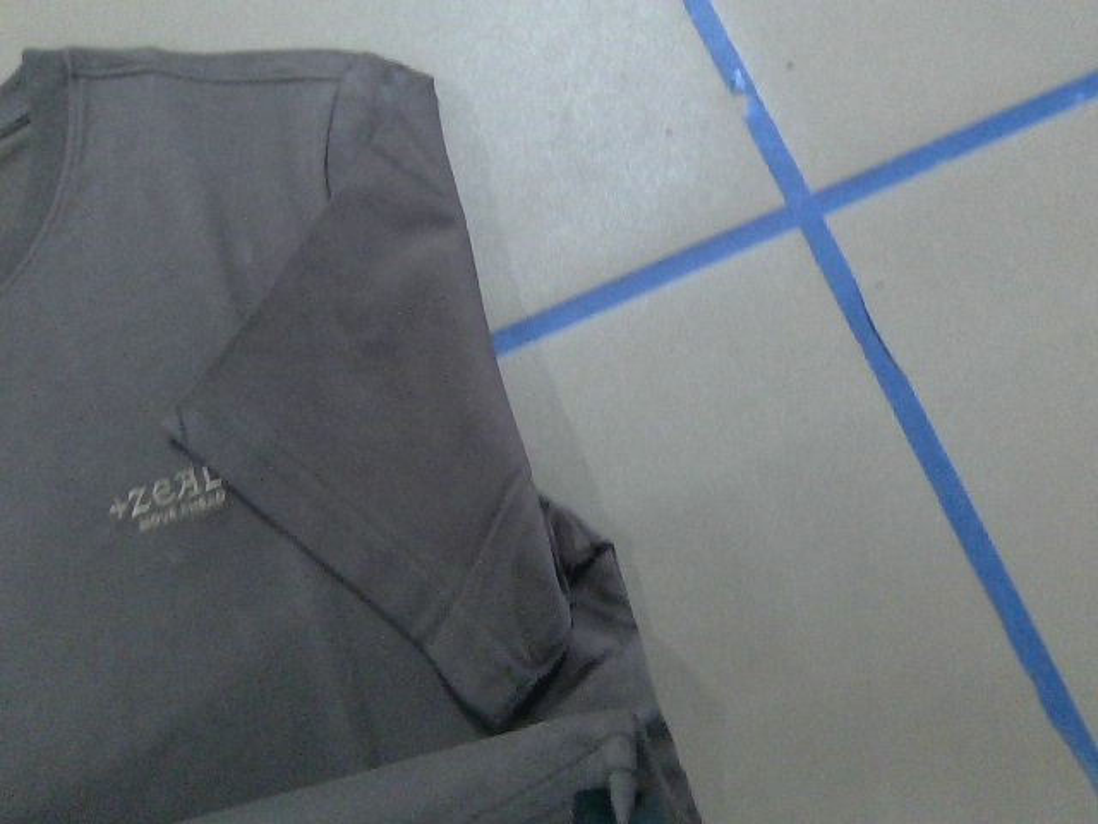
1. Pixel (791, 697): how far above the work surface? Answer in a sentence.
Its height is 0 cm.
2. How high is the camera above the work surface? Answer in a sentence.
It's 29 cm up.
